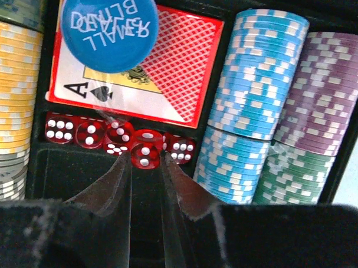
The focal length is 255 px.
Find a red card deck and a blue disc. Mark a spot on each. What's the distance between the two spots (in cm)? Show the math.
Red card deck: at (172, 68), depth ~ 14.8 cm
Blue disc: at (109, 20), depth ~ 13.0 cm
Gap across the image ~ 4.0 cm
Depth gap = 14.8 - 13.0 = 1.8 cm
Distance = sqrt(gap across the image**2 + depth gap**2) = sqrt(4.0**2 + 1.8**2) = 4.4 cm
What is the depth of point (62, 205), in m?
0.034
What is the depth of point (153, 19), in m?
0.132
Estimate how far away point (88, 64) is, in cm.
13.3
